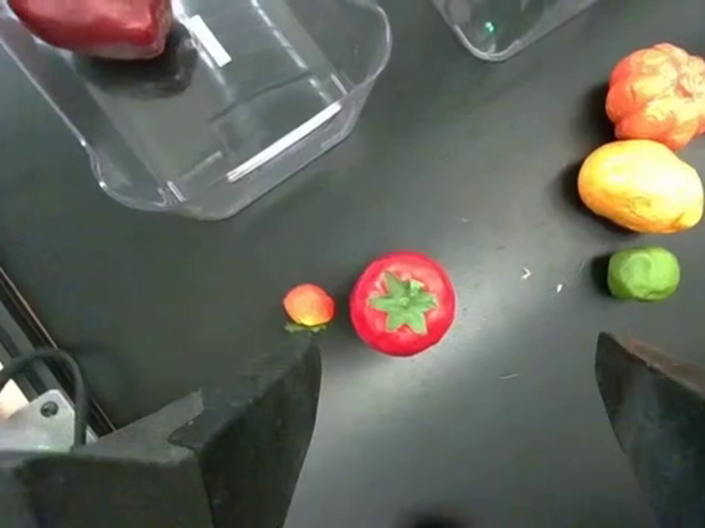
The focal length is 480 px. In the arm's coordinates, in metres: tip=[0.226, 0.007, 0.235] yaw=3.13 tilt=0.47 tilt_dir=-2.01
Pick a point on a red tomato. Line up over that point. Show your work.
Red tomato: pixel (403, 305)
Spot straight below the gripper: (372, 323)
Offset right in the picture ~ 0.018 m
Offset up in the picture ~ 0.011 m
Picture right, in the arm's axes = (cos(yaw), sin(yaw)) = (cos(3.13), sin(3.13)) = (-1.000, 0.012)
Picture up, in the arm's axes = (-sin(yaw), cos(yaw)) = (-0.012, -1.000)
Move = offset right * picture right + offset up * picture up = 0.018 * (-1.000, 0.012) + 0.011 * (-0.012, -1.000) = (-0.018, -0.011) m
New position = tip + move = (0.226, 0.007) + (-0.018, -0.011) = (0.208, -0.004) m
Distance to move = sqrt((-0.018)**2 + (-0.011)**2) = 0.021 m
Lined up before moving (within 0.02 m)? 0.021 >= 0.02, so no
